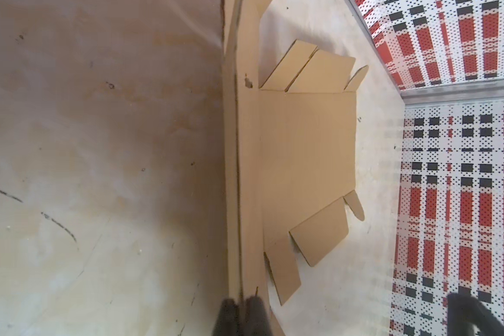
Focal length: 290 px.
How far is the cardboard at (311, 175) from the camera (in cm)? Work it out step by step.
Actual span ~ 23.4 cm
Endpoints: (309, 264), (314, 45)
Span in the image = sqrt((314 - 309)**2 + (264 - 45)**2) = 219 px
Depth = focal length * actual span / span in the image = 290 * 23.4 / 219 = 31.0 cm
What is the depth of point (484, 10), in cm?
49.8
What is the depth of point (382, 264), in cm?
61.1
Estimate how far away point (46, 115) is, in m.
0.149
